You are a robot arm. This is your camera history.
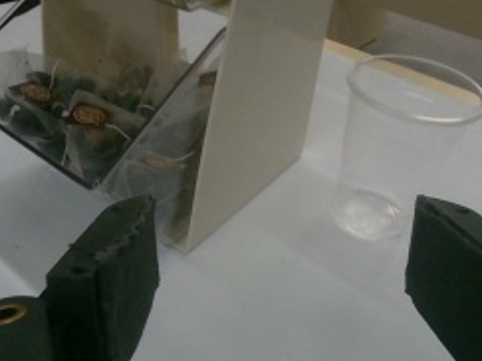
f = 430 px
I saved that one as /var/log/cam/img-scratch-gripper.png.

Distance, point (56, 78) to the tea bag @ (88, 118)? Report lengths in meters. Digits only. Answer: 0.049
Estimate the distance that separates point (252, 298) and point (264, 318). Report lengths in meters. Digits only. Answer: 0.013
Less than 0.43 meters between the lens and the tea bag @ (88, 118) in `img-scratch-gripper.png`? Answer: yes
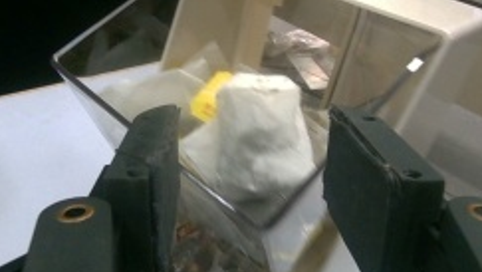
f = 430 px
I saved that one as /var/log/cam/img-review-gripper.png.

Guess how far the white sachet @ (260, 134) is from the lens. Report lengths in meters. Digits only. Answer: 0.160
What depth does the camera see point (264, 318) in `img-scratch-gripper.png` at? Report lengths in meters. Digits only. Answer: 0.218
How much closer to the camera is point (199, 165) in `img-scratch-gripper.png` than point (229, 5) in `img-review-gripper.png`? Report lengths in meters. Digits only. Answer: 0.045
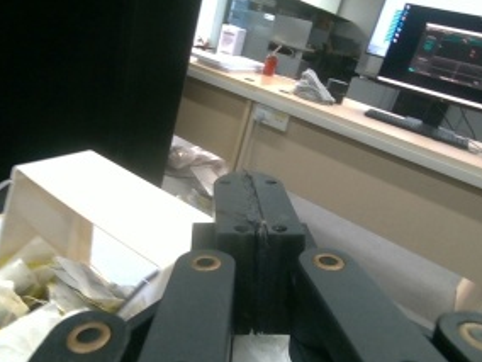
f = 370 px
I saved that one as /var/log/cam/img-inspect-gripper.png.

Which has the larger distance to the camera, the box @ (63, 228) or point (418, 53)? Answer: point (418, 53)
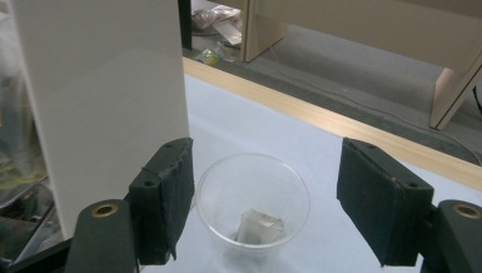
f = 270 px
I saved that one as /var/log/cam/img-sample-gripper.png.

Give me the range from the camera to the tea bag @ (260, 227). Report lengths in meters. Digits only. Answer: 0.204
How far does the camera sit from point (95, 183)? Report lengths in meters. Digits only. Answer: 0.138
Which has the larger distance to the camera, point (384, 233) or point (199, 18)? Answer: point (199, 18)
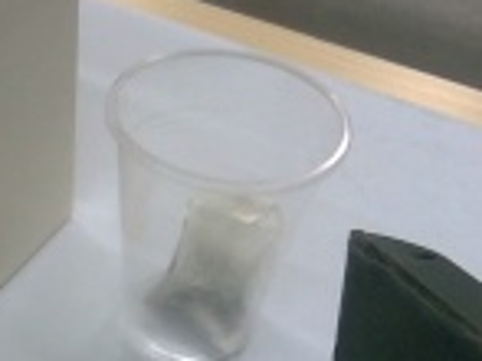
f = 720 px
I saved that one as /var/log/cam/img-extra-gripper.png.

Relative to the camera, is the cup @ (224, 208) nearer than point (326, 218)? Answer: yes
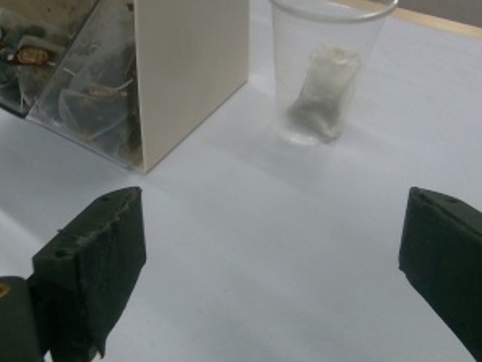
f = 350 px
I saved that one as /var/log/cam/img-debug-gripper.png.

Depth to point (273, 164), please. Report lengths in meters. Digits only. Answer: 0.233
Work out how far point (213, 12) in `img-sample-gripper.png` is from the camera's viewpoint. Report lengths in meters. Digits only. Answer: 2.099
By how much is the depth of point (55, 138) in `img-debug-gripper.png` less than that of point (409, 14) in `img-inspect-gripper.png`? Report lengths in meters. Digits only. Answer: 1.401
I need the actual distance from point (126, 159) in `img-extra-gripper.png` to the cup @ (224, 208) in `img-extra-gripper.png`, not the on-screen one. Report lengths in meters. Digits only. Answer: 0.031
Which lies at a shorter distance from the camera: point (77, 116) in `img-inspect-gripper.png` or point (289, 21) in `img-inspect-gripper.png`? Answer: point (77, 116) in `img-inspect-gripper.png`
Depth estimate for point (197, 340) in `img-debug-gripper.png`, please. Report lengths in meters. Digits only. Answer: 0.165
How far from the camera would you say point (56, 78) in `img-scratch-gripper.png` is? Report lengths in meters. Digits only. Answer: 0.252
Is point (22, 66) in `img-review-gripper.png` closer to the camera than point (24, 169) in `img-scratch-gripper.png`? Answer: no
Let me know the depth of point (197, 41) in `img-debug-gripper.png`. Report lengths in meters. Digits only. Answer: 0.214
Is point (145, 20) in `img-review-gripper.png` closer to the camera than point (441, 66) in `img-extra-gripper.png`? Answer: yes
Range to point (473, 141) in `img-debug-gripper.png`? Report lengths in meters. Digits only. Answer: 0.248
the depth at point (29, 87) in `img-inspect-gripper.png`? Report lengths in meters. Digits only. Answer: 1.194
